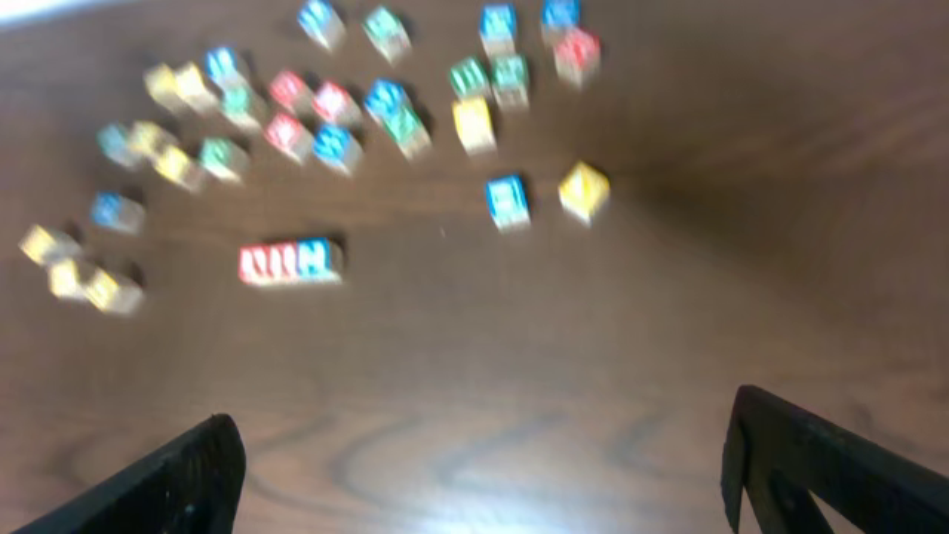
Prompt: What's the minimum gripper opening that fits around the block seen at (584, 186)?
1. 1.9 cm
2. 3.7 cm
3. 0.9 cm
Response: 2

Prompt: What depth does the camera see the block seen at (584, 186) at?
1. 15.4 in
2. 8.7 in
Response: 1

